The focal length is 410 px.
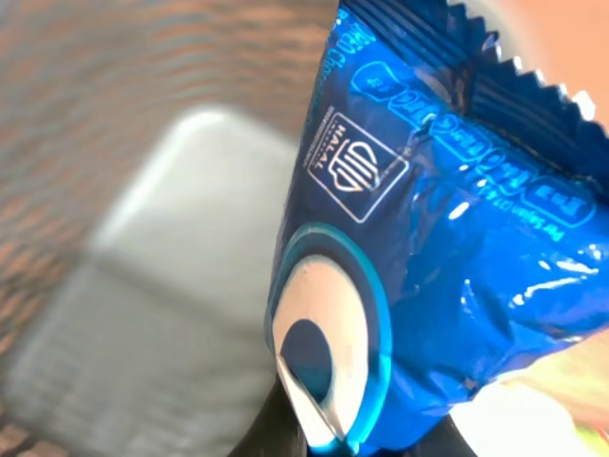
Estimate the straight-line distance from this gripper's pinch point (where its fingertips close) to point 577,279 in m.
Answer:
0.055

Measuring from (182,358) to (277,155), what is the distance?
9.06 inches

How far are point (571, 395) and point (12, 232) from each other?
22.79 inches

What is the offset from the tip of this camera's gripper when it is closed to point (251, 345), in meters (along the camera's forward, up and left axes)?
(0.319, -0.082, 0.060)

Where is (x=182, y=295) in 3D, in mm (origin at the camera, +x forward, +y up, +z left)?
(422, -66, 120)

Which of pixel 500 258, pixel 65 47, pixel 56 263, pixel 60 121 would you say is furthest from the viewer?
pixel 56 263

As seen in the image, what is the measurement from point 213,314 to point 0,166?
0.211 metres

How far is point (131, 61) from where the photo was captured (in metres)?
0.347

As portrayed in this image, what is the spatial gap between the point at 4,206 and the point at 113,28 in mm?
147

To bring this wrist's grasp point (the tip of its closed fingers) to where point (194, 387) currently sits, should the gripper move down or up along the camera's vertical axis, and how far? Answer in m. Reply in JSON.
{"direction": "down", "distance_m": 0.117}

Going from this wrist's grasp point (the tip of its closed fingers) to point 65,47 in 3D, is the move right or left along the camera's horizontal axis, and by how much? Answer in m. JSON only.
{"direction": "left", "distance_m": 0.166}

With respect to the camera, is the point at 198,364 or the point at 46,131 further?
the point at 198,364

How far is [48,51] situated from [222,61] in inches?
5.88

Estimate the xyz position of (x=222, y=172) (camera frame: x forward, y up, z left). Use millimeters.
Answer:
(455, 61, 86)

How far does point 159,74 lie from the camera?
1.253ft

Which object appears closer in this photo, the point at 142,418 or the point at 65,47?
the point at 65,47

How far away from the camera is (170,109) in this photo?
1.398 feet

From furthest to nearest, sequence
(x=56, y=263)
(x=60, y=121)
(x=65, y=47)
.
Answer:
1. (x=56, y=263)
2. (x=60, y=121)
3. (x=65, y=47)

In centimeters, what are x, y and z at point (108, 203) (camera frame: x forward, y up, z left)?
(41.1, 2.3, 18.4)

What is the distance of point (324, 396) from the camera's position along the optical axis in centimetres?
7.6

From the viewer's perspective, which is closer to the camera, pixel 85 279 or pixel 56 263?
pixel 56 263

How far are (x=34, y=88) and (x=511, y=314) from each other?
12.54 inches

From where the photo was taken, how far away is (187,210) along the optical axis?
442mm

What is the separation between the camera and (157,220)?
1.435 feet

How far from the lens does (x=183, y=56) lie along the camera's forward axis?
0.384 metres

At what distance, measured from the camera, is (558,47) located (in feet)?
1.339

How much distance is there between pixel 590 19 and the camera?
14.50 inches
